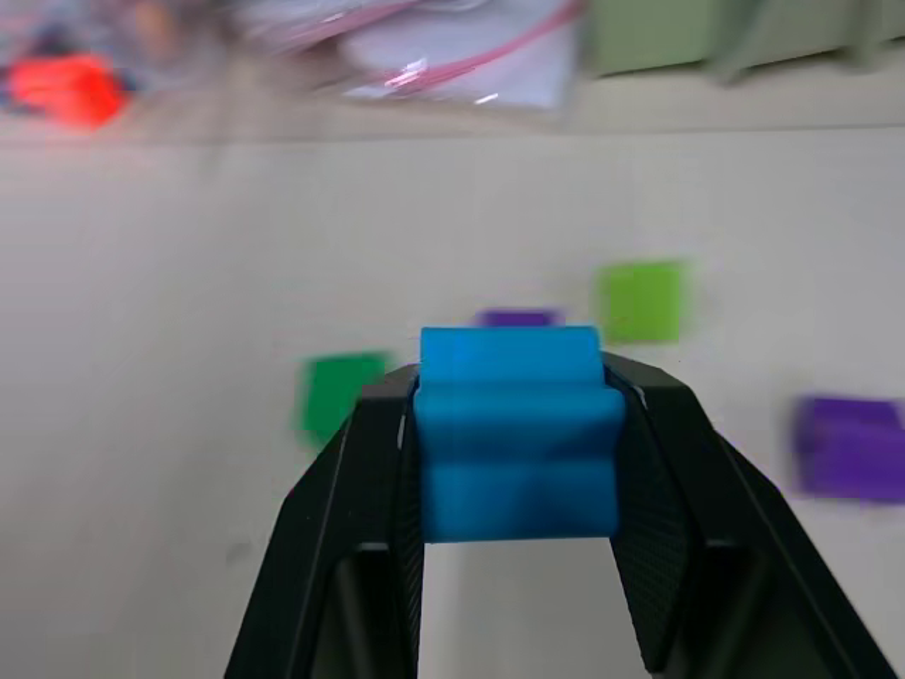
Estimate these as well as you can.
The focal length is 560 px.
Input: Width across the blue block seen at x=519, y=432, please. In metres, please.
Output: 0.028 metres
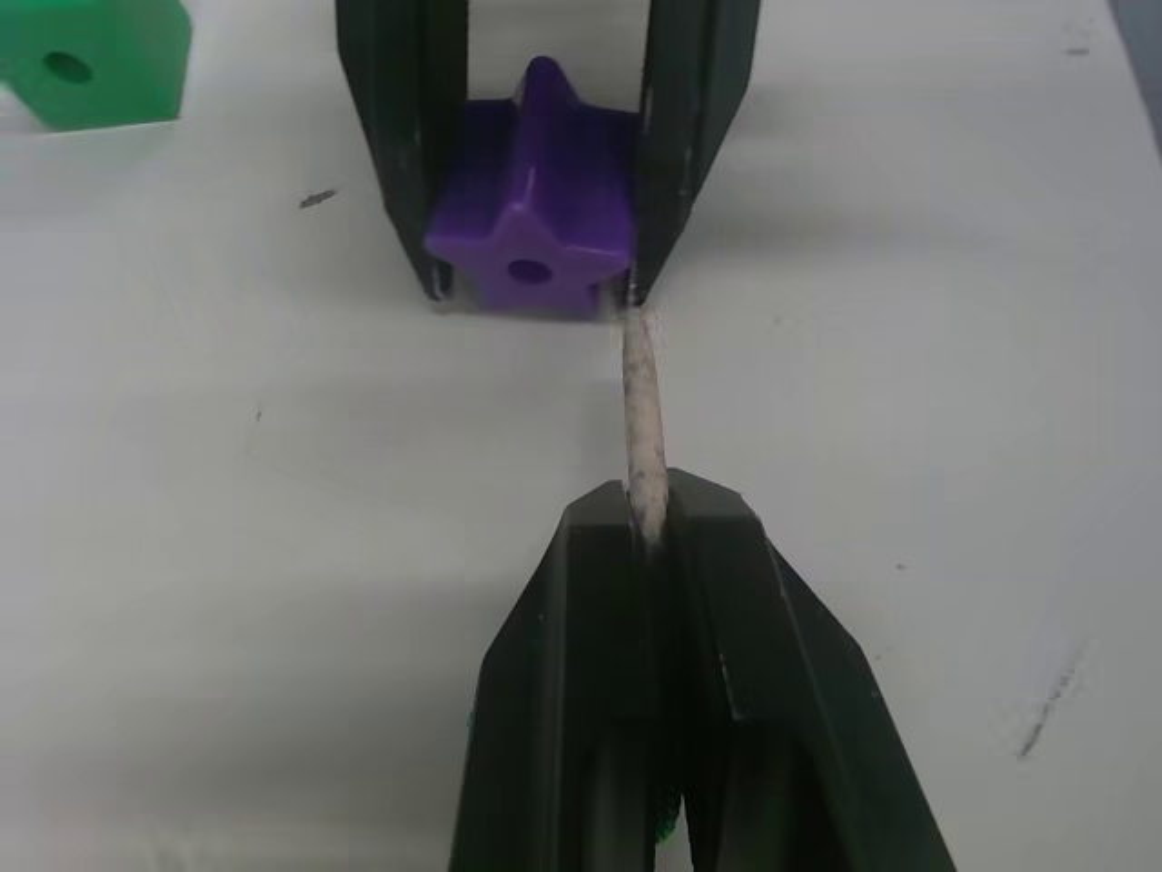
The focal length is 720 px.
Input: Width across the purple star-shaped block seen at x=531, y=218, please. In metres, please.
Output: 0.031 metres
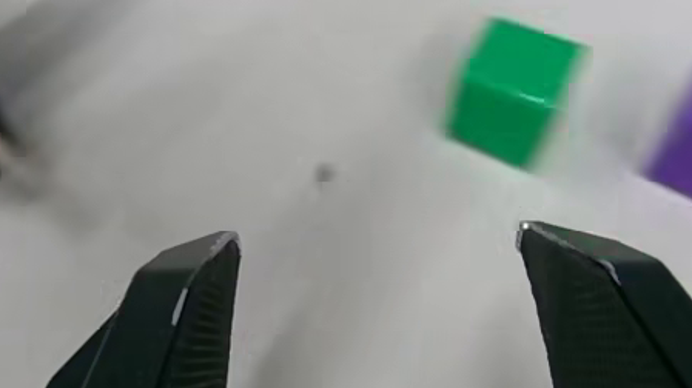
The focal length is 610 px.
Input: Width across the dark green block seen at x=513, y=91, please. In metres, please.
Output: 0.027 metres
